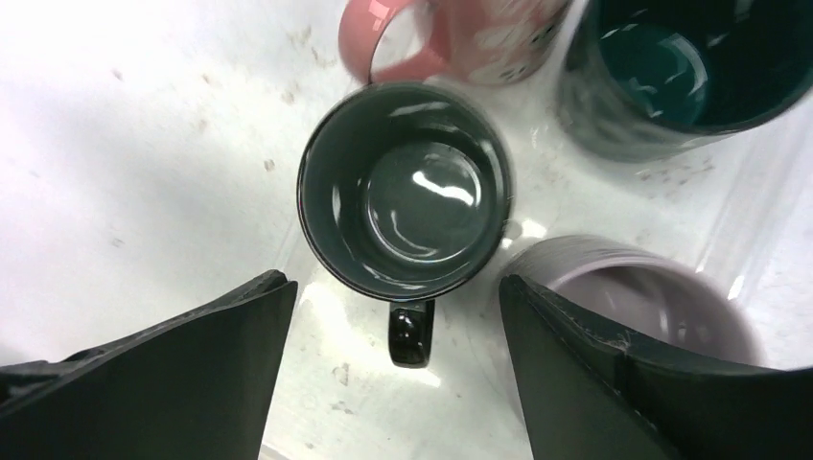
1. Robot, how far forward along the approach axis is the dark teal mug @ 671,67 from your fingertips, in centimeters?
The dark teal mug @ 671,67: 13.1 cm.
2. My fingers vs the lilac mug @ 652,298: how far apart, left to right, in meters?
From here, 0.144 m to the right.
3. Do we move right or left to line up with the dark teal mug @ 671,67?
For the dark teal mug @ 671,67, it's right.
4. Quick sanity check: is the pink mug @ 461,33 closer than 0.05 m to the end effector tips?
nope
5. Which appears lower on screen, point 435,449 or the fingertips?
In the 2D image, point 435,449 appears lower than the fingertips.
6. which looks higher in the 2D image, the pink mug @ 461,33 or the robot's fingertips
The pink mug @ 461,33 is higher in the 2D image.
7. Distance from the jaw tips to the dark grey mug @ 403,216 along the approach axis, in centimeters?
The dark grey mug @ 403,216: 8.0 cm.
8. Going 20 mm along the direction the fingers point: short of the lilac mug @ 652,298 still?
yep
